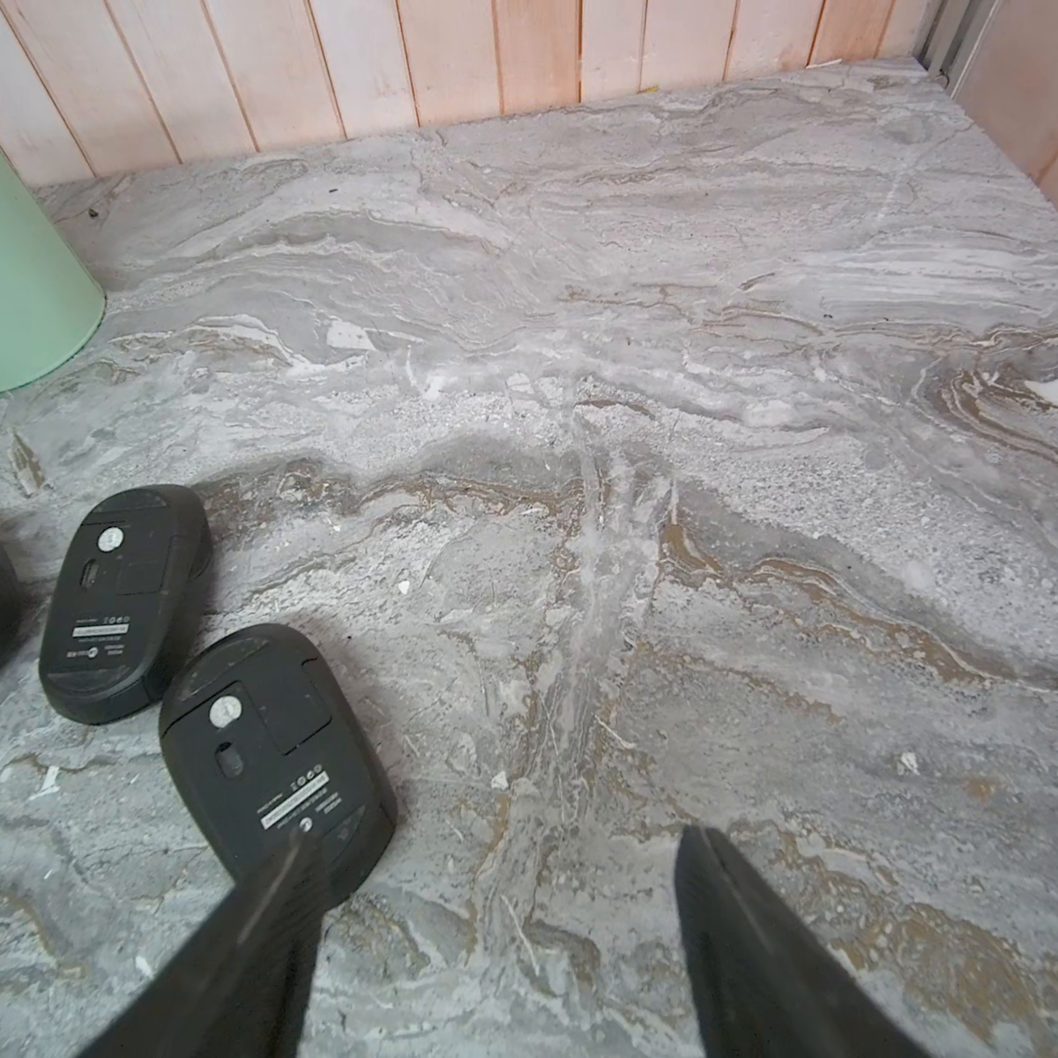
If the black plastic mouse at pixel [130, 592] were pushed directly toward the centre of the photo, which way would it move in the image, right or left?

right

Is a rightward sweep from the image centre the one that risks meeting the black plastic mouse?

no

